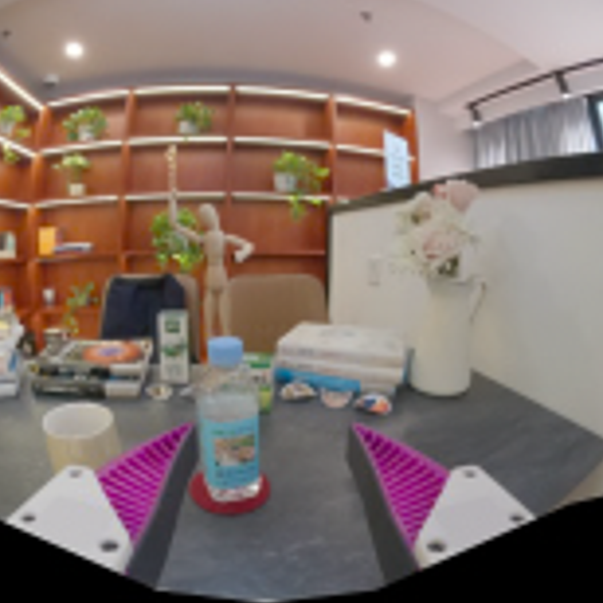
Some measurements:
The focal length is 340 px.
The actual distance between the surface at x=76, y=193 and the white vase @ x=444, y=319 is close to 2.59 m.
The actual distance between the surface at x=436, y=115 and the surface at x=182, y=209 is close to 2.36 m.
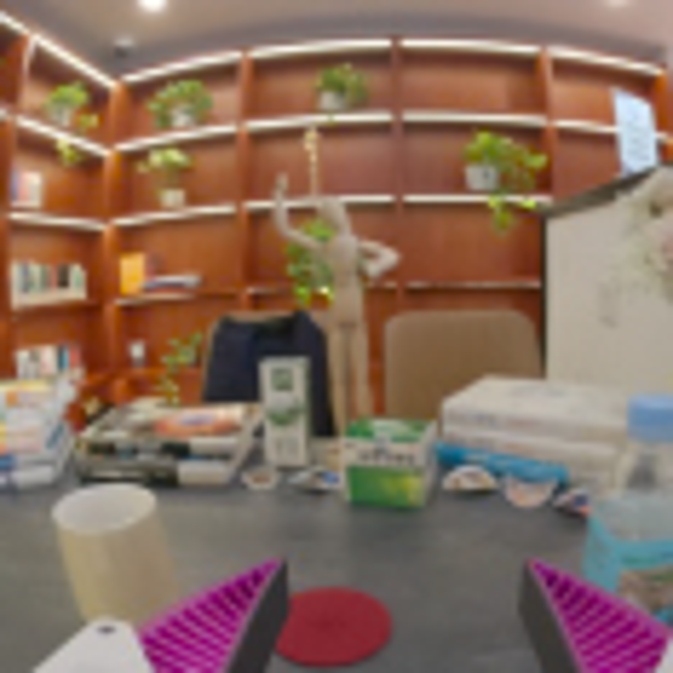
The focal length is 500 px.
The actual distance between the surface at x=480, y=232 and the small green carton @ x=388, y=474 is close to 2.28 m.
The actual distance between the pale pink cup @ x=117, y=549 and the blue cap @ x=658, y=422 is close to 0.32 m.
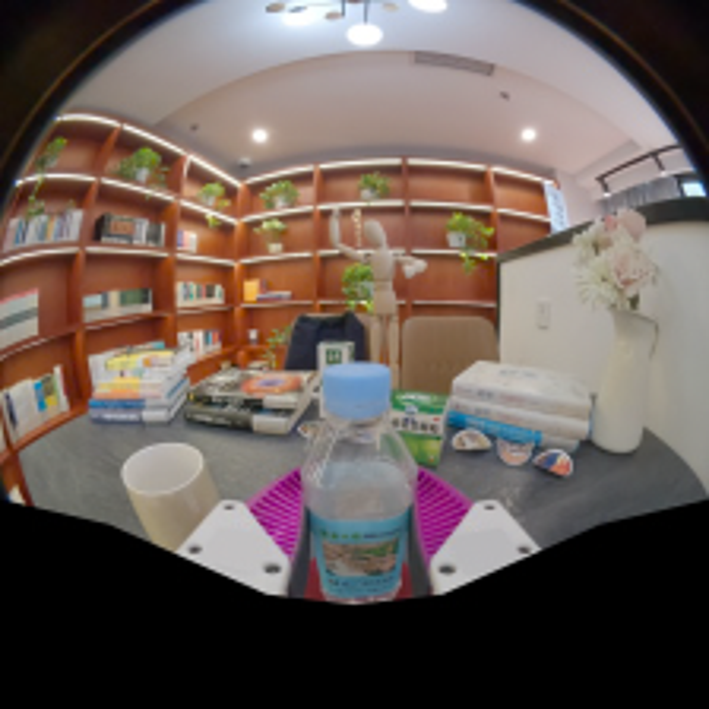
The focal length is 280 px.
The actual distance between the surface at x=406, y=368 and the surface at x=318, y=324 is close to 0.39 m.
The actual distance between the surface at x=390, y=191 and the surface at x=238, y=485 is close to 2.59 m.
